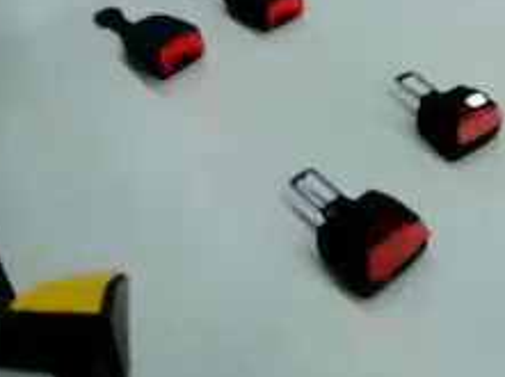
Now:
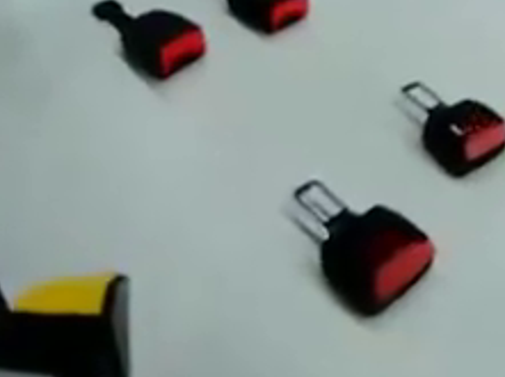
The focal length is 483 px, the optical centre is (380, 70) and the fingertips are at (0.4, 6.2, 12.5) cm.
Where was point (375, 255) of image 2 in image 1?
[371, 238]
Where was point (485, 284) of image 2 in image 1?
[481, 268]
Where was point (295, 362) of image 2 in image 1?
[296, 344]
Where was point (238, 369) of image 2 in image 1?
[241, 353]
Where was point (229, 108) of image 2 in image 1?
[227, 104]
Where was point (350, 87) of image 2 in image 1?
[344, 79]
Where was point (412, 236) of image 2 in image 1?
[406, 219]
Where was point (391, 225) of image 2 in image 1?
[386, 208]
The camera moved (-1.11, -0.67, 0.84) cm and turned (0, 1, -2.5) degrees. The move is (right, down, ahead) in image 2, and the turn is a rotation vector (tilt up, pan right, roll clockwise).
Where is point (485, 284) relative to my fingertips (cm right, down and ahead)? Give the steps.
In image 1: (481, 268)
Lens distortion: too large to triangulate
Estimated depth ~ 25.1 cm
Right of the camera ~ 6.0 cm
Down from the camera ~ 12.2 cm
From the fingertips = (right, down, depth) - fingertips = (6.0, 12.2, 25.1) - (0.4, 6.2, 12.5) = (5.6, 6.0, 12.6) cm
Would the fingertips close on that exact spot? no
